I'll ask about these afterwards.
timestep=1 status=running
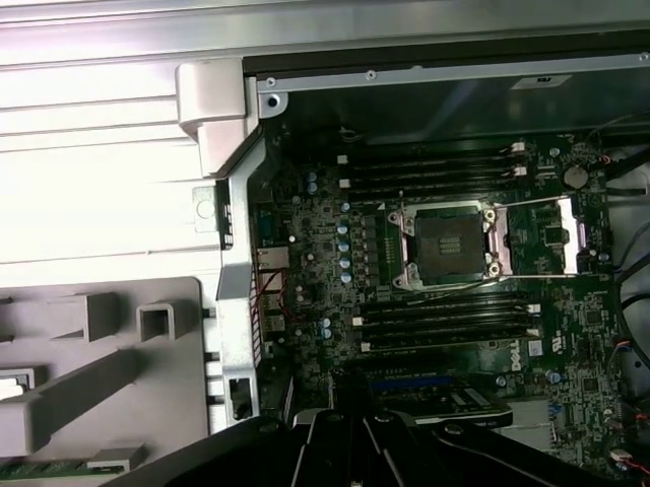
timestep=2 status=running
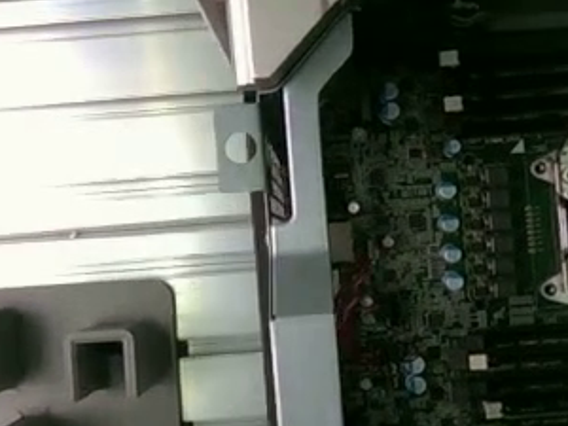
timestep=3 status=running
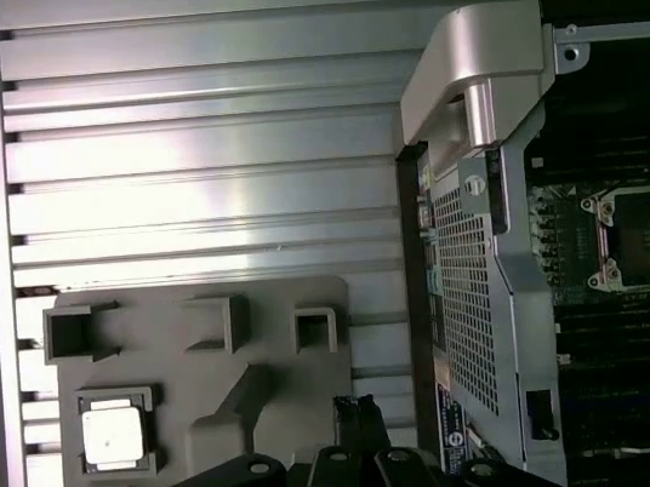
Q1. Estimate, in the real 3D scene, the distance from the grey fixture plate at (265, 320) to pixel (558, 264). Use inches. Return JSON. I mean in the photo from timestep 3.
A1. {"estimate_in": 8.5}

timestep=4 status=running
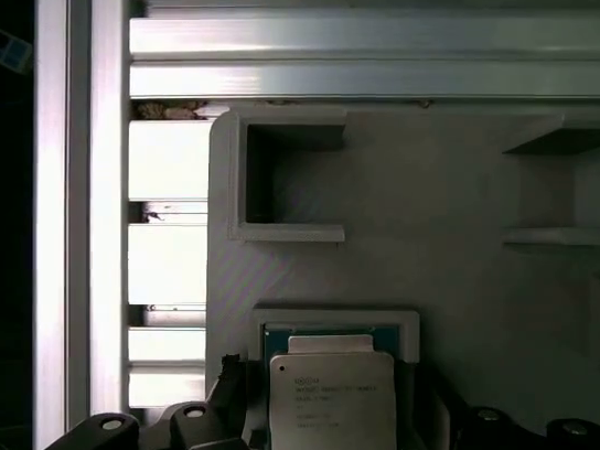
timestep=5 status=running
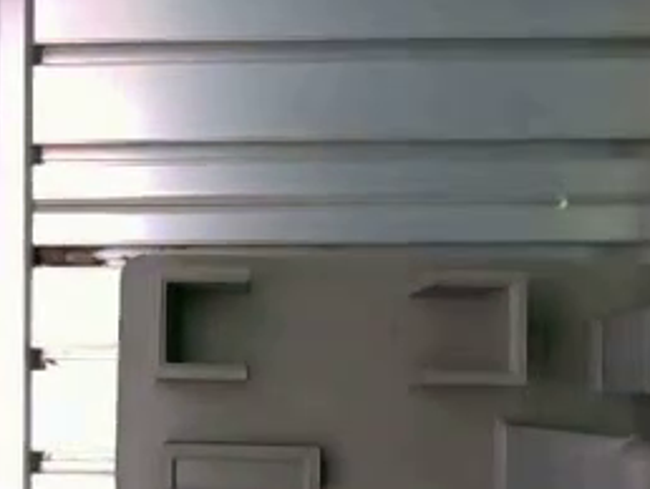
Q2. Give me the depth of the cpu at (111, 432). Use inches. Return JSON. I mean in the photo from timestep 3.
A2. {"estimate_in": 13.2}

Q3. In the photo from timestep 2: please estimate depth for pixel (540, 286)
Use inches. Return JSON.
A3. {"estimate_in": 13.3}

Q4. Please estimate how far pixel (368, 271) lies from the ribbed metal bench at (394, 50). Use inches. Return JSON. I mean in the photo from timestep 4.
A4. {"estimate_in": 3.4}

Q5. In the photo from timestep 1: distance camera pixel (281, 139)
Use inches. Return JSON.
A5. {"estimate_in": 11.4}

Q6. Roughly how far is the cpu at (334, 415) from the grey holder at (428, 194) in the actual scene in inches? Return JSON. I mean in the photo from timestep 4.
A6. {"estimate_in": 3.3}

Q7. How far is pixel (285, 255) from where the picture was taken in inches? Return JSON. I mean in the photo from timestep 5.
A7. {"estimate_in": 15.3}

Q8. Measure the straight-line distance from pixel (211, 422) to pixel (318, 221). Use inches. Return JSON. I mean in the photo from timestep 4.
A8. {"estimate_in": 3.3}

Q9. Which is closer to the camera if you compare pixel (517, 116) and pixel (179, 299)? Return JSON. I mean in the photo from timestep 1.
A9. {"estimate": "pixel (517, 116)"}

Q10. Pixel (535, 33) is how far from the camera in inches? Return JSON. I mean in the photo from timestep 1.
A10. {"estimate_in": 14.3}

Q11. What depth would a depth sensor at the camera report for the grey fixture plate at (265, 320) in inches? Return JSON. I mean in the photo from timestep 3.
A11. {"estimate_in": 13.9}

